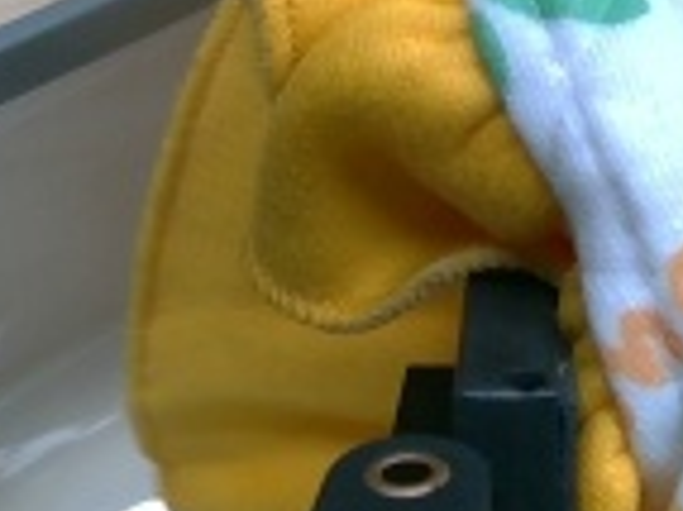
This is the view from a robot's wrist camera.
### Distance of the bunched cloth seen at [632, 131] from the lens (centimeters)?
Looks like 8.0 centimeters.

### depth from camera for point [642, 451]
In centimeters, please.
Close to 8.1 centimeters.

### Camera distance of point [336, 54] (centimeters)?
9.0 centimeters.

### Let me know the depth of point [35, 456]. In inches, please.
It's roughly 8.9 inches from the lens.

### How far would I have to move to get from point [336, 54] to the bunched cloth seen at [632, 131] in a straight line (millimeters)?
I get 26 millimeters.

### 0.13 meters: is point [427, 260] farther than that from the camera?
No.

